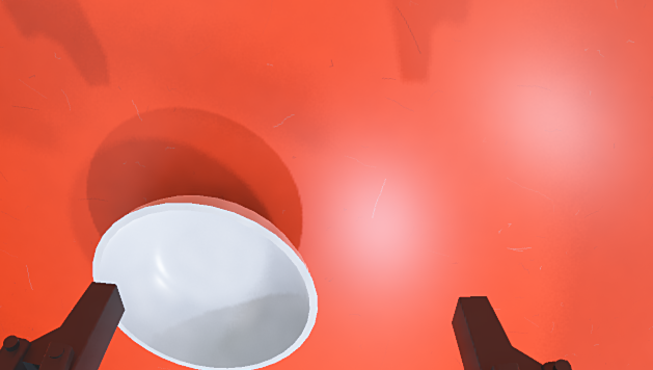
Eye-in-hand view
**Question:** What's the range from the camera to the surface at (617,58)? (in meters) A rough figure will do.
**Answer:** Roughly 0.15 m.

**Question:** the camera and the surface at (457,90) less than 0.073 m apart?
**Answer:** No.

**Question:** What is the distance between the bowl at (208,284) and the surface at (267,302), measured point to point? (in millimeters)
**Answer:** Roughly 29 mm.

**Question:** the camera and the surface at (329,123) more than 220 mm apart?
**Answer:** No.

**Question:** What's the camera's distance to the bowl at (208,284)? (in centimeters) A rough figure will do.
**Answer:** Roughly 20 cm.

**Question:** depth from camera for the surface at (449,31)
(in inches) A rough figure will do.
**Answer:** Roughly 6 in.

